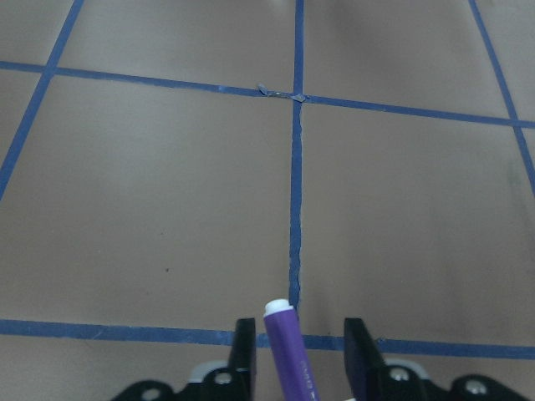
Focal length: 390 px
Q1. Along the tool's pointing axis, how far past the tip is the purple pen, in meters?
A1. 0.009 m.

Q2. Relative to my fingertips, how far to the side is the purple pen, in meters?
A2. 0.002 m to the left.

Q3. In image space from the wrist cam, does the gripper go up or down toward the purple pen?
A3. Down.

